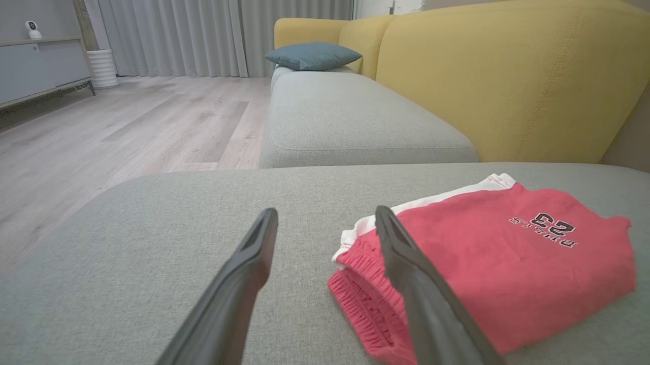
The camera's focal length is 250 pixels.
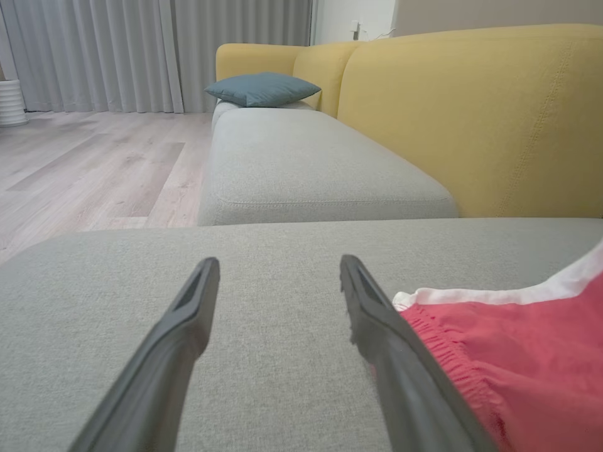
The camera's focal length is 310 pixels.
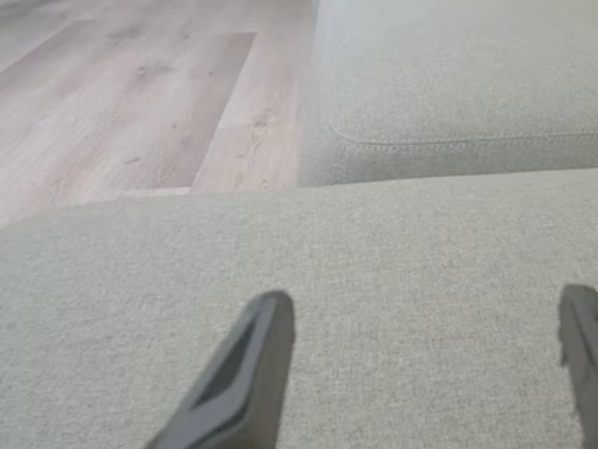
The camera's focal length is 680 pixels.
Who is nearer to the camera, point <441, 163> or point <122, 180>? point <441, 163>
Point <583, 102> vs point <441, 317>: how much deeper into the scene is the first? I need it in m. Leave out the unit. 0.33
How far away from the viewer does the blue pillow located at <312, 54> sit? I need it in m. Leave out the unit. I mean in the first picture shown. 1.51
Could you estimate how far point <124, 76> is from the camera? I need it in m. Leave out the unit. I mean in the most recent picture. 2.09
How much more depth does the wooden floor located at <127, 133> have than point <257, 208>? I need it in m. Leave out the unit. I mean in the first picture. 1.19
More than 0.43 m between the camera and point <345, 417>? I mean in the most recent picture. no
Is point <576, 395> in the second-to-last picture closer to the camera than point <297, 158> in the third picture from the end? yes
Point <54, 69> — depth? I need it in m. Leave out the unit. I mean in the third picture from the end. 1.80
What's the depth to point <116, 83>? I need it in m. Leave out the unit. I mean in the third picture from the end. 2.57
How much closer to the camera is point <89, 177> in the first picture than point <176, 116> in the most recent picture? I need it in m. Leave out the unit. 0.70
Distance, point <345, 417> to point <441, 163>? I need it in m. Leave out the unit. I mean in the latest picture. 0.40
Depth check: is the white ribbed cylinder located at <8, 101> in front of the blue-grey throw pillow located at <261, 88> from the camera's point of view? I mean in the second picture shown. no
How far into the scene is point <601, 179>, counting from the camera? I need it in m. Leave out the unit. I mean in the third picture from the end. 0.40
